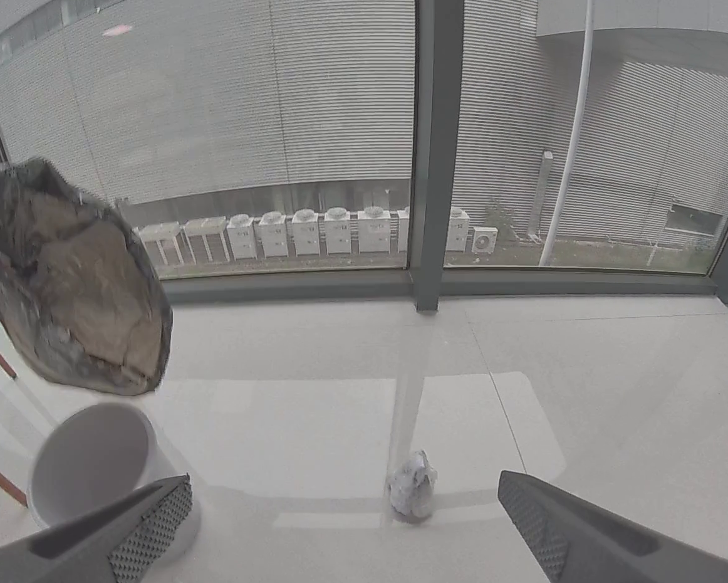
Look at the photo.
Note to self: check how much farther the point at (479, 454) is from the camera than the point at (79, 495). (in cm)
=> 15.8 centimeters
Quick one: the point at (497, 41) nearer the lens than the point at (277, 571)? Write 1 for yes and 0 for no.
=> 0
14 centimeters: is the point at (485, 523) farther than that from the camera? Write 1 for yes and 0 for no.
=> 1
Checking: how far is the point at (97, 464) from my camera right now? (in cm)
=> 27.0 centimeters
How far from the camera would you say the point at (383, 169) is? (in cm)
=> 58.9 centimeters
